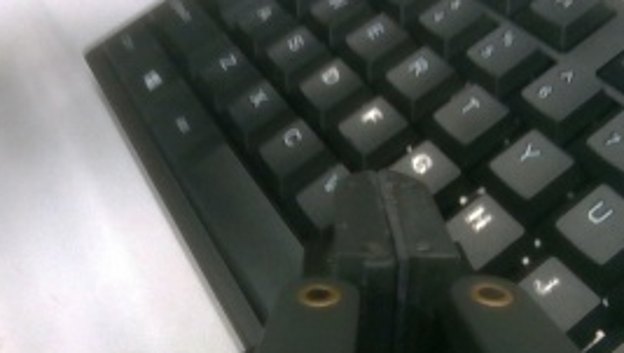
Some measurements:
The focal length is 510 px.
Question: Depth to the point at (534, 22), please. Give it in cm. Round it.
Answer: ~13 cm

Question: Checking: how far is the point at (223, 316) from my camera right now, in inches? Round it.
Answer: ~5 in

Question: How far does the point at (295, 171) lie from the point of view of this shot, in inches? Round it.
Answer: ~5 in

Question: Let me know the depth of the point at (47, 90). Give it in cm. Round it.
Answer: ~20 cm

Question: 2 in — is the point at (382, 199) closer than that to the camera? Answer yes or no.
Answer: no

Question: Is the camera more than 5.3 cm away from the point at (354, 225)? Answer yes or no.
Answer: yes

